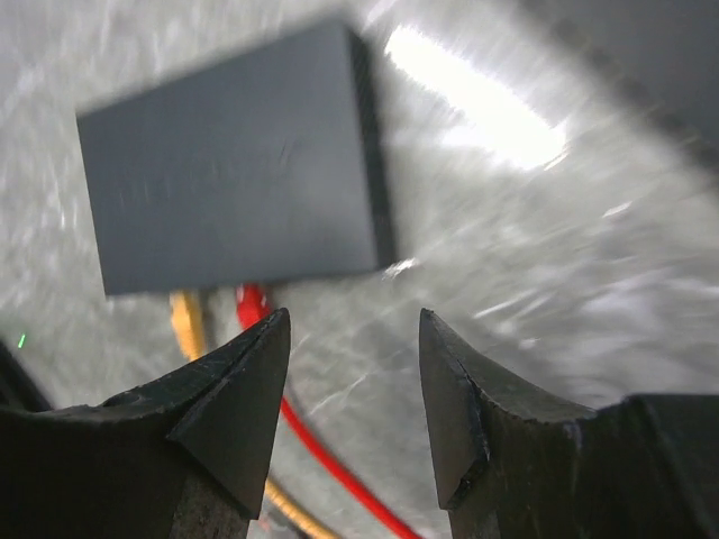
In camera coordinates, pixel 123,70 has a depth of 10 in.
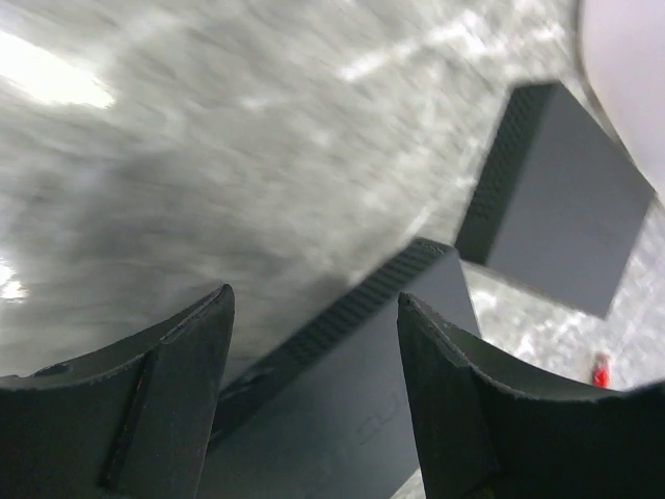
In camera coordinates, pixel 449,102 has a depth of 8 in.
